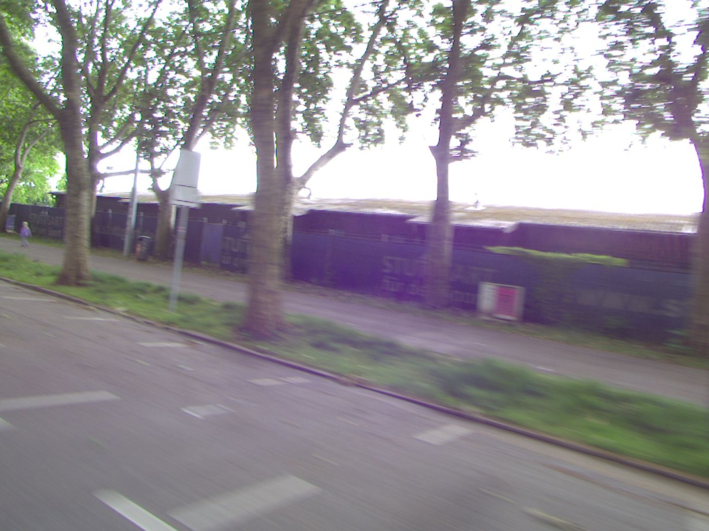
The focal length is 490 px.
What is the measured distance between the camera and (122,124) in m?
36.5

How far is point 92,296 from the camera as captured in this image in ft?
41.9

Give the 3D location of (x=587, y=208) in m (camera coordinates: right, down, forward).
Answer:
(10.88, -2.57, 22.18)

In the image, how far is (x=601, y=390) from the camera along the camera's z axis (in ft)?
23.3

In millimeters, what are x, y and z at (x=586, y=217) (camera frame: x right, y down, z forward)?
(9657, -1916, 19744)

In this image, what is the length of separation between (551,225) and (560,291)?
5406 millimetres

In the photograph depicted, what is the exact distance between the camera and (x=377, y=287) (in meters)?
17.9

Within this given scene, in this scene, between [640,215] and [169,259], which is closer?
[640,215]

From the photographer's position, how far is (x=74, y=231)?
13796 mm

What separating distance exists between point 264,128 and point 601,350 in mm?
8815

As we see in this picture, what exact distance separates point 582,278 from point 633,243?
527cm

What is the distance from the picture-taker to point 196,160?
11613mm

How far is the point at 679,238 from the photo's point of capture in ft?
53.6

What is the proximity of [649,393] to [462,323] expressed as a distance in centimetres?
646

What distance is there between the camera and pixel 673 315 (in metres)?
12.3

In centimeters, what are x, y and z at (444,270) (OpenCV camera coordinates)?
(279, 15, 1498)

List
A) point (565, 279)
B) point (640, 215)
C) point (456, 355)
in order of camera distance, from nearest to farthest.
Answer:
1. point (456, 355)
2. point (565, 279)
3. point (640, 215)

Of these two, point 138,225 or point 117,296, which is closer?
point 117,296

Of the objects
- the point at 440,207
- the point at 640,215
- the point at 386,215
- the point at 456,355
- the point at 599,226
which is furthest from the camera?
the point at 386,215

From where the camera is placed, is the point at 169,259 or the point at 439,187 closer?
the point at 439,187

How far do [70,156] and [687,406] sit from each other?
14.8 metres

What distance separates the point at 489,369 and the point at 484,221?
43.3ft

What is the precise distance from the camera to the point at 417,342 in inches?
391
